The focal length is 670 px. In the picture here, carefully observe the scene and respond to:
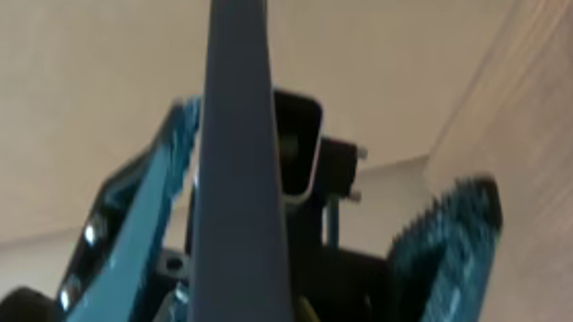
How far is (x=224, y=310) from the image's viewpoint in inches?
2.51

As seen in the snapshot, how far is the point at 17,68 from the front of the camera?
47.1 cm

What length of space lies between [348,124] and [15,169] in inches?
13.16

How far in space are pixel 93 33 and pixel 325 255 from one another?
0.292 m

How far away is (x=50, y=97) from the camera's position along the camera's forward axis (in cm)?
52.1

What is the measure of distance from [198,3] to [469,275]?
13.26 inches

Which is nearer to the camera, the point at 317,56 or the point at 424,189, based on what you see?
the point at 317,56

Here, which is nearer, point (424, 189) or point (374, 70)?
point (374, 70)

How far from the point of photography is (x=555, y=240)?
59.8 cm

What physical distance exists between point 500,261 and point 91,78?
18.61 inches

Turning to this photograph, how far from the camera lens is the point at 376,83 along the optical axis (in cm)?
62.3

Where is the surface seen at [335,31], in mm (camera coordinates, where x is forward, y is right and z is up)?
(522, 39, 103)

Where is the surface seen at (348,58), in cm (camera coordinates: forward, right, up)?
(56.7, 5.2, 8.8)

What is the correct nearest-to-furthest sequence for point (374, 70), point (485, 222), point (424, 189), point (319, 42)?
1. point (485, 222)
2. point (319, 42)
3. point (374, 70)
4. point (424, 189)

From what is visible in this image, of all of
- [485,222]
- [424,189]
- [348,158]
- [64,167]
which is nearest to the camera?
[485,222]

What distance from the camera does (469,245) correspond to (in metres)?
0.151

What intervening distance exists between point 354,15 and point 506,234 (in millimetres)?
320

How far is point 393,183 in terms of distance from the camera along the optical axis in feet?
3.062

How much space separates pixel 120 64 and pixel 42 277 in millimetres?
459

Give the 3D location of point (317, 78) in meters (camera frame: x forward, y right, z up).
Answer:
(0.591, 0.027, 0.074)

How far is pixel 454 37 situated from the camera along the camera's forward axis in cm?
58.0

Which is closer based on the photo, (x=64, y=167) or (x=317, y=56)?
(x=317, y=56)

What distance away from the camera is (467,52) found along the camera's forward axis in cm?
61.1
